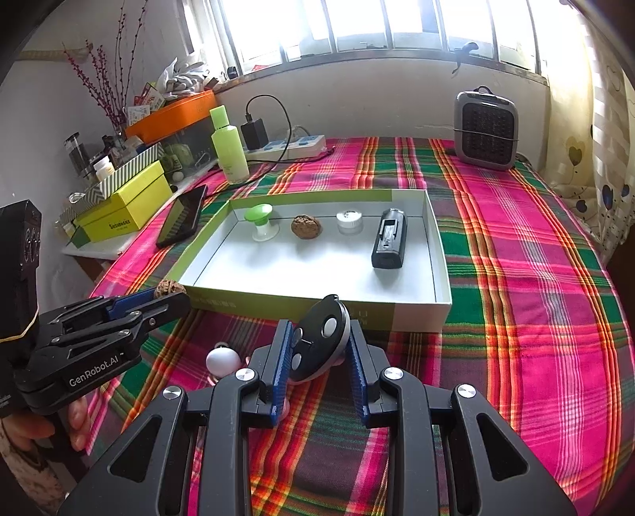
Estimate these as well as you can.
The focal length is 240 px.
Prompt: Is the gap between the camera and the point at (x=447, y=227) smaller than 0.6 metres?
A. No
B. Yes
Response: B.

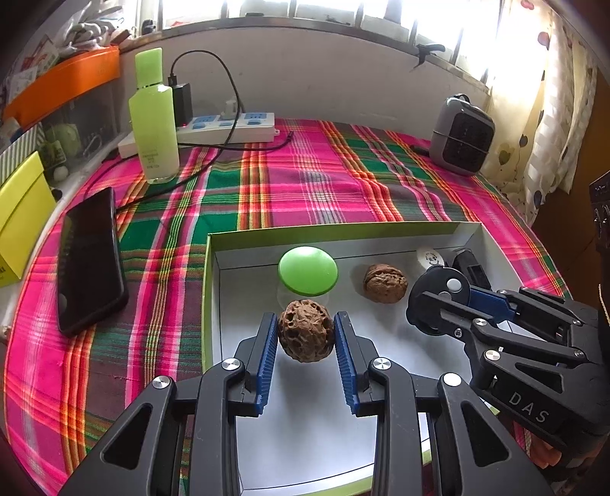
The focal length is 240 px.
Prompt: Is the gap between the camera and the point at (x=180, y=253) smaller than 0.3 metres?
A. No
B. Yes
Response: B.

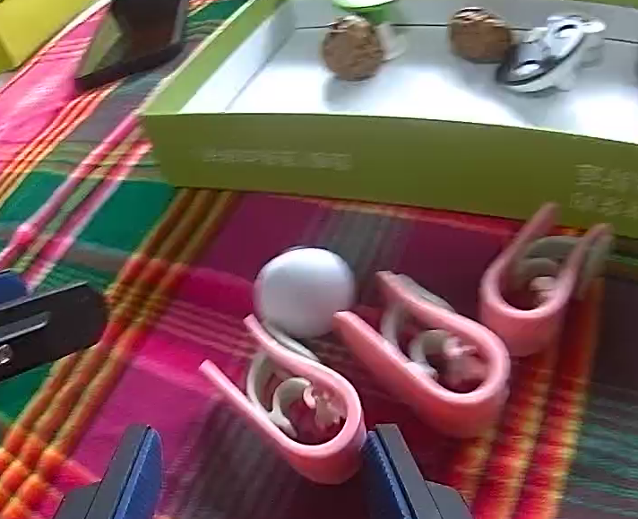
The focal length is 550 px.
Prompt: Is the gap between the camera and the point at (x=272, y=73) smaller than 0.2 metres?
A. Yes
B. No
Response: B.

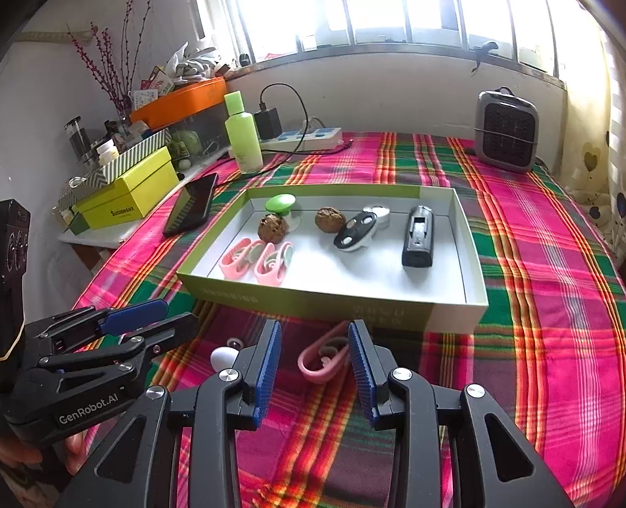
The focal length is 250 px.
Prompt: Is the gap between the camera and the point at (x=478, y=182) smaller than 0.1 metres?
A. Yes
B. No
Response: B.

